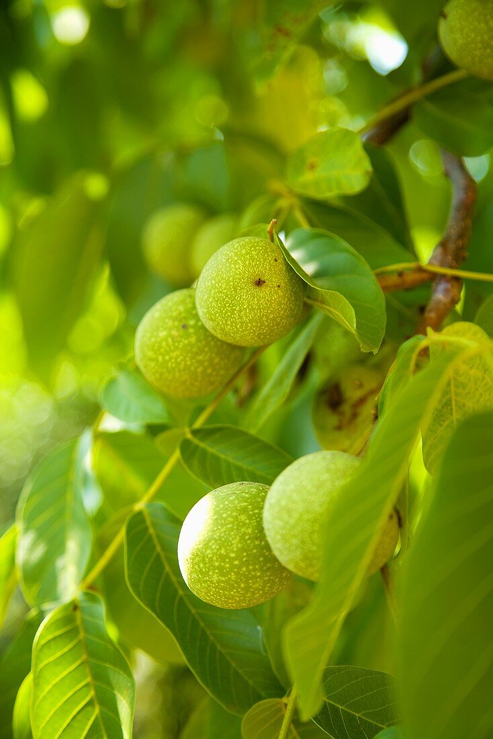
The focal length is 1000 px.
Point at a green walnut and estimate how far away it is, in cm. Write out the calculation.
Pixel: (307, 508)
Edges: (287, 568), (326, 451)
Span in pixels = sqrt((326 - 287)^2 + (568 - 451)^2) = 123 px
Real span: about 4.1 cm
Depth = focal length * real span / span in pixels = 1000 * 4.1 / 123 = 33.3 cm
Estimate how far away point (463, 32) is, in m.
0.428
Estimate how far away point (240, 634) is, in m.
0.395
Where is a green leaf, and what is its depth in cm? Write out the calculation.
Pixel: (361, 519)
Edges: (302, 715), (444, 354)
Span in pixels = sqrt((444 - 302)^2 + (715 - 354)^2) = 388 px
Real span: about 11.4 cm
Depth = focal length * real span / span in pixels = 1000 * 11.4 / 388 = 29.4 cm
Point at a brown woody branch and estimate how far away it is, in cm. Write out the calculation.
Pixel: (451, 244)
Edges: (436, 329), (460, 157)
Span in pixels = sqrt((460 - 436)^2 + (329 - 157)^2) = 174 px
Real span: about 7.9 cm
Depth = focal length * real span / span in pixels = 1000 * 7.9 / 174 = 45.4 cm
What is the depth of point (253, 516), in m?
0.353
